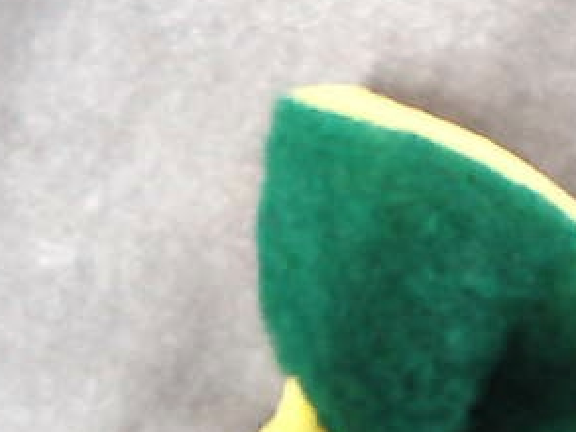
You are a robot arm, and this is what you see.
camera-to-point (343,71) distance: 149 millimetres
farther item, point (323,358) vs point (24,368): point (24,368)
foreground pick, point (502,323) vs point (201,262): point (502,323)
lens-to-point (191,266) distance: 150 millimetres
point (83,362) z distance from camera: 152 millimetres
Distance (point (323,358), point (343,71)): 50 millimetres
